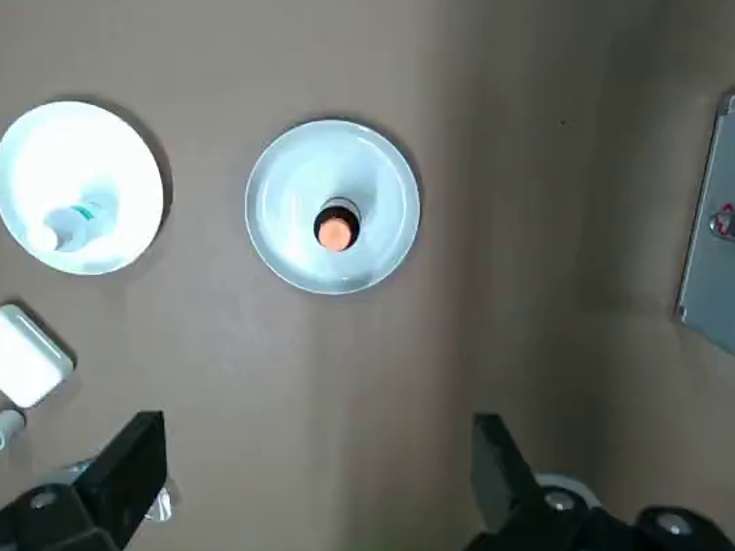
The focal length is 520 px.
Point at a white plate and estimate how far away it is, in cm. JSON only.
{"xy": [119, 159], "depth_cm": 54.9}
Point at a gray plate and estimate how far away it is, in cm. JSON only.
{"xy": [380, 178], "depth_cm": 55.3}
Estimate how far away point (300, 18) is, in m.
0.523
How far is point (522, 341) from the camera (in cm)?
59.7
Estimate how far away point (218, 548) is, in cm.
67.5
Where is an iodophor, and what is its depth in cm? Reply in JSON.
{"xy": [337, 228], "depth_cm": 47.0}
